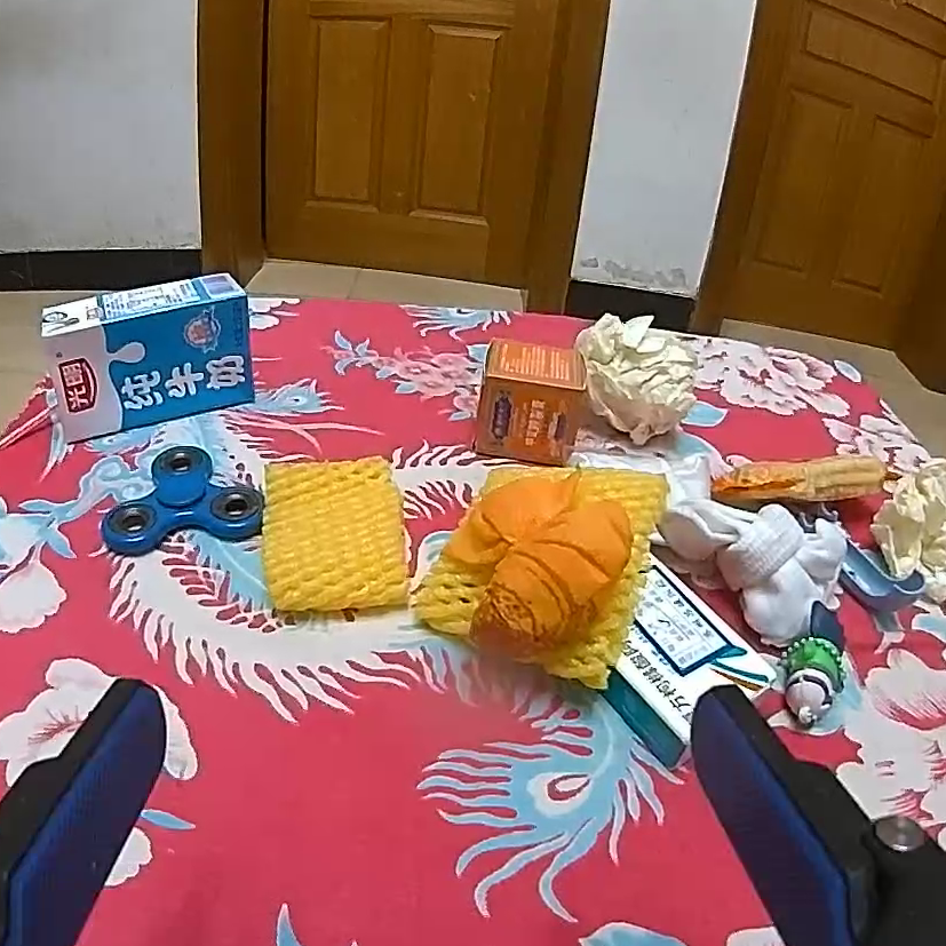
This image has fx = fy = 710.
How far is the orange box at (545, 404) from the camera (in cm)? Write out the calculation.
Real size ≈ 5.0 cm
Edge pixels: (480, 396), (584, 409)
Size in pixels = √((584 − 480)² + (409 − 396)²) = 105 px
Depth = focal length × real size ÷ size in pixels = 710 × 5.0 ÷ 105 = 33.8 cm
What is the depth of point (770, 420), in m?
0.404
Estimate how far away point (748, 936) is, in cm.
16.5
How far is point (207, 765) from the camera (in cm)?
20.5
